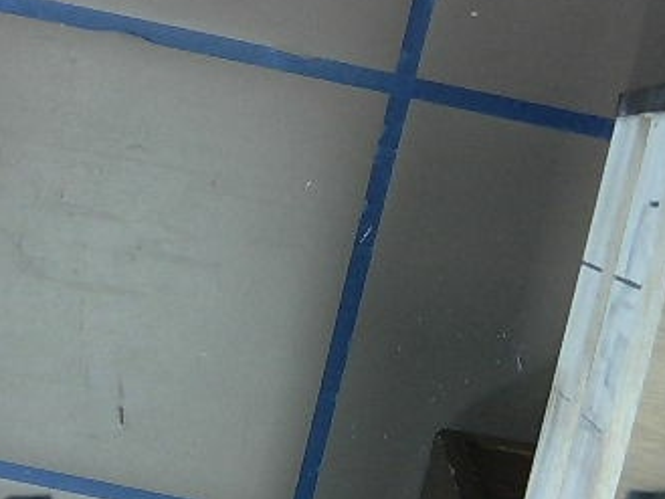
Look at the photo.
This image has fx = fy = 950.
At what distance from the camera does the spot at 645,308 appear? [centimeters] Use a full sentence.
The spot at 645,308 appears at a camera distance of 30.3 cm.
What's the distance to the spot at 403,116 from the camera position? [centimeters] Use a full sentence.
The spot at 403,116 lies at roughly 44.7 cm from the camera.
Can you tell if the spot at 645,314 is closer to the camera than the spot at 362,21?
yes
